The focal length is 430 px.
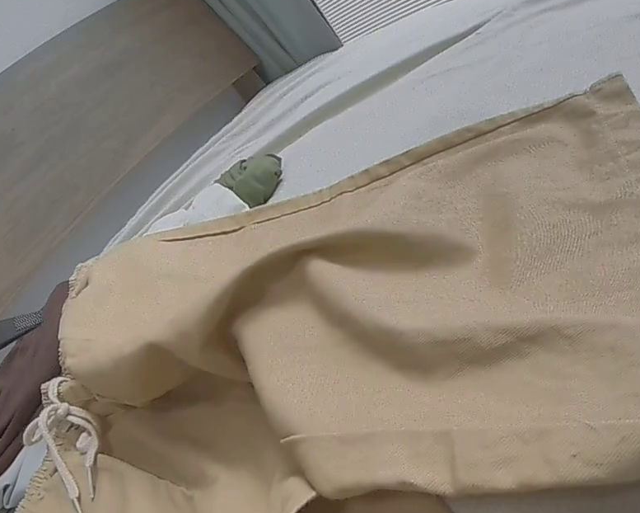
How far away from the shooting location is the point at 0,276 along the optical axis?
0.786 metres

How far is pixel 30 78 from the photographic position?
91.2 centimetres

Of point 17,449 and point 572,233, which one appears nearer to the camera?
point 572,233

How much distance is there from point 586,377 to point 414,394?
4.7 cm

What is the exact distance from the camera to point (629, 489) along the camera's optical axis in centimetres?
8.2

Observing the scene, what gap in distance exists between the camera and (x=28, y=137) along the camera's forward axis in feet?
2.910

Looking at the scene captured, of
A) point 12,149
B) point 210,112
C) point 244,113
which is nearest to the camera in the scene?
point 12,149

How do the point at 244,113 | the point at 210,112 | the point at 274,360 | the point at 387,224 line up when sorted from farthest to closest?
the point at 210,112
the point at 244,113
the point at 387,224
the point at 274,360

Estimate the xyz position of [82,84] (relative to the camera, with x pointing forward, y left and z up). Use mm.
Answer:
(997, 575, 450)

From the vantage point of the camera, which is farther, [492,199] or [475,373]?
[492,199]

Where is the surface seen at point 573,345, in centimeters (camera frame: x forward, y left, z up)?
(9.9, -6.7, -2.0)

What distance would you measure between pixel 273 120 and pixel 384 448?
30.63 inches

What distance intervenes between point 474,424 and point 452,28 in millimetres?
666

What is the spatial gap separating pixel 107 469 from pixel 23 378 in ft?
0.854

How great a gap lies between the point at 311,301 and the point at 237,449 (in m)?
0.079

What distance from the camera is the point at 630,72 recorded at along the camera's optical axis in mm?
245

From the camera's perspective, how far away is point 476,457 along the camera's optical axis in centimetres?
9.0

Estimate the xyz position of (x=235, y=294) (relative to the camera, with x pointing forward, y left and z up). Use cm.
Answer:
(17.1, 3.4, -1.4)

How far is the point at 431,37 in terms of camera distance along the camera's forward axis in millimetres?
639

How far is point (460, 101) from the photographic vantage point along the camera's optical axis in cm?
35.3

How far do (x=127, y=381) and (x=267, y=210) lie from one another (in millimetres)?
193

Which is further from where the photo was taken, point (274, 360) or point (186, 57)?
point (186, 57)

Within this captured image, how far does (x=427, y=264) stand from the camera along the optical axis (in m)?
0.173
